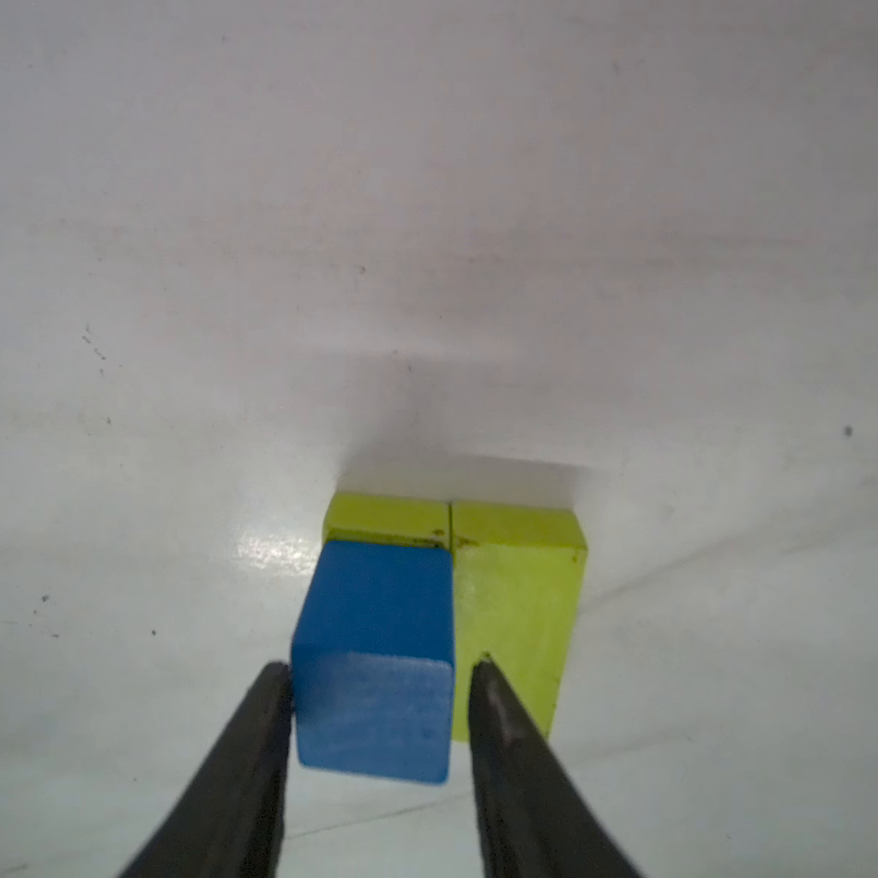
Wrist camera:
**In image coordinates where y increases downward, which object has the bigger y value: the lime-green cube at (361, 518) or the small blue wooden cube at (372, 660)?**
the small blue wooden cube

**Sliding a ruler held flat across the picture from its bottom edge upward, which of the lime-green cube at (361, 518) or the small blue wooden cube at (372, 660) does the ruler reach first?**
the small blue wooden cube

